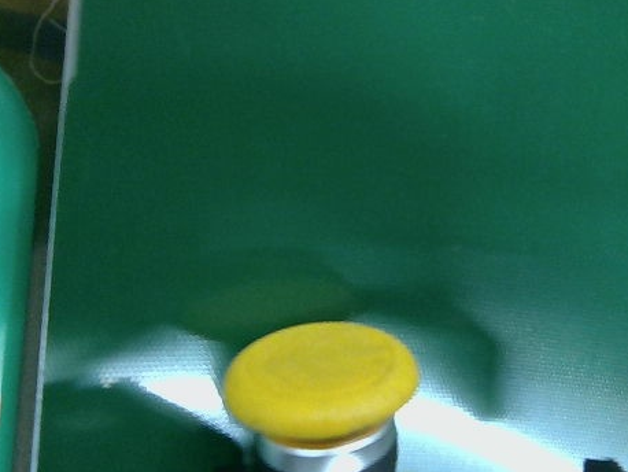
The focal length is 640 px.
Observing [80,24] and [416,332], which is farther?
[416,332]

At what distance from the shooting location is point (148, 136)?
0.123 m

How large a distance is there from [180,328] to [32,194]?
0.202 ft

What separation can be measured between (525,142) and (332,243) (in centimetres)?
5.0

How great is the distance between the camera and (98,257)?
125 mm

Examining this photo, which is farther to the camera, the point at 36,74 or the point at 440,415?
the point at 36,74

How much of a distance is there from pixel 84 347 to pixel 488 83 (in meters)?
0.100

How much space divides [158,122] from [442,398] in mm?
88

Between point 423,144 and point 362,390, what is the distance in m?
0.053

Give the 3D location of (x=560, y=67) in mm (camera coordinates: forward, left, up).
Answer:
(140, -55, 38)

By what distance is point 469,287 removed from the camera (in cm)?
14.5

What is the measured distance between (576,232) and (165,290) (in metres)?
0.095

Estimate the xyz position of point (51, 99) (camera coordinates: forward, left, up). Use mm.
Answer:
(182, 72, 37)

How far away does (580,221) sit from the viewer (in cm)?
14.9

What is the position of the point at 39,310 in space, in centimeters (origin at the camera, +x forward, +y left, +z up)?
(18.1, 7.5, -2.1)

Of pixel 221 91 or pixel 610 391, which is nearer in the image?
pixel 221 91

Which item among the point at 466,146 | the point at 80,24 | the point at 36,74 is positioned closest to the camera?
the point at 80,24

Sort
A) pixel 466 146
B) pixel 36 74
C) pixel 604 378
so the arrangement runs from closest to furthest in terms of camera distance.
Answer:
pixel 466 146 < pixel 604 378 < pixel 36 74

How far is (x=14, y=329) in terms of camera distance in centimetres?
17.0

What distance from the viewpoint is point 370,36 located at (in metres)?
0.129

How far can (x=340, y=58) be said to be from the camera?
129mm

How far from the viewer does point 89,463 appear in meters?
0.133

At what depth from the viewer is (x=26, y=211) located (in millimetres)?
165
